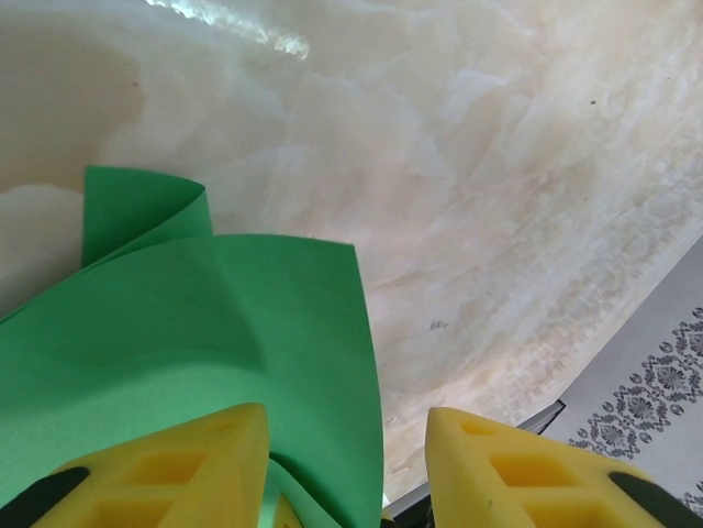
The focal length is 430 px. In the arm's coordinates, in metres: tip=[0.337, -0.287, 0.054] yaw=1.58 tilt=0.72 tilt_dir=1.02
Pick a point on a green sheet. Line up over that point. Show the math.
Green sheet: at (181, 323)
Going straight down, the gripper lands at: (295, 356)
Offset right in the picture ≈ -0.020 m
Offset up in the picture ≈ 0.016 m
Picture right, in the arm's axes = (cos(yaw), sin(yaw)) = (cos(1.58), sin(1.58)) = (-0.009, 1.000)
Picture up, in the arm's axes = (-sin(yaw), cos(yaw)) = (-1.000, -0.009)
Move = offset right × picture right + offset up × picture up = -0.020 × (-0.009, 1.000) + 0.016 × (-1.000, -0.009) = (-0.016, -0.020) m
Goal = tip + move = (0.337, -0.287) + (-0.016, -0.020) = (0.321, -0.307) m
Distance to move = √((-0.016)² + (-0.020)²) = 0.026 m
Lined up to begin with (within 0.02 m)? 0.026 ≥ 0.02, so no
